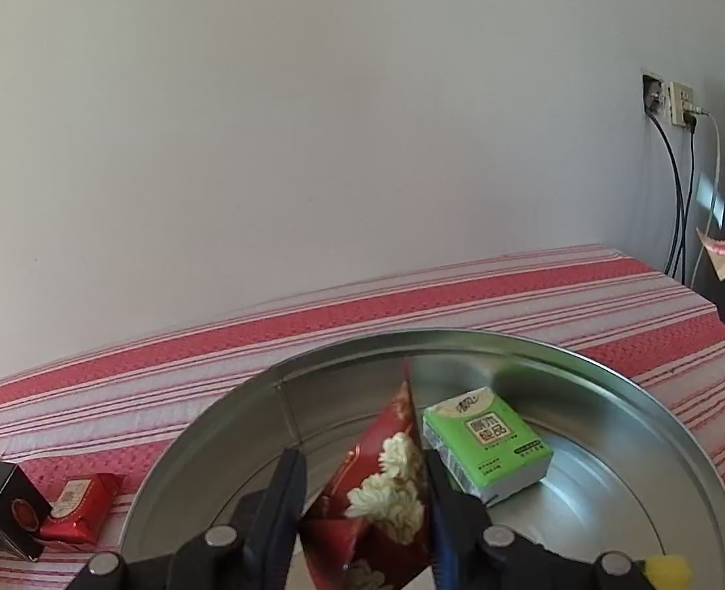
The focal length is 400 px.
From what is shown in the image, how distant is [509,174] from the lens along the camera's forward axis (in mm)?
480

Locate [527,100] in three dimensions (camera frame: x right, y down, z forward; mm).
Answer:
(209, -261, 445)

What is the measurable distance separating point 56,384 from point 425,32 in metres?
0.579

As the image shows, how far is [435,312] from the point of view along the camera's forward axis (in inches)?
15.70

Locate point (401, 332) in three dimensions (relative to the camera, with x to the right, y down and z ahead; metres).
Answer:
(0.024, 0.023, 0.241)

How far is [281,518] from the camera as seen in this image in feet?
0.261

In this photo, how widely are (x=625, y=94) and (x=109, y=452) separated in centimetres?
79.0

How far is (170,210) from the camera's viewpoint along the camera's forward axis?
15.45 inches

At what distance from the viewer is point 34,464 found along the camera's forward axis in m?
0.237

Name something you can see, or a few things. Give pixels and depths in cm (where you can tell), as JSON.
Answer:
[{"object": "green tissue pack", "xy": [485, 443], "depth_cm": 19.3}, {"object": "red striped tablecloth", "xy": [241, 339], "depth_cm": 39.3}, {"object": "yellow sponge", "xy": [668, 580]}, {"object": "small red packet", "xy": [78, 508], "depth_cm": 16.9}, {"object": "red snack packet", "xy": [378, 521], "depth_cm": 8.0}, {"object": "round metal tray", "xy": [598, 458], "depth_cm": 19.3}]

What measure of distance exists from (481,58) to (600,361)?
14.49 inches

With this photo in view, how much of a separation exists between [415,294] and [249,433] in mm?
273

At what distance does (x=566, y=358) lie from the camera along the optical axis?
0.208 m

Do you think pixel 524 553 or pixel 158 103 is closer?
pixel 524 553

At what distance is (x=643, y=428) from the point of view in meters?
0.165

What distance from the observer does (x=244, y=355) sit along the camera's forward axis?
14.29 inches

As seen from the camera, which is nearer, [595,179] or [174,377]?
[174,377]

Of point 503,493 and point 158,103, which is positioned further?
point 158,103
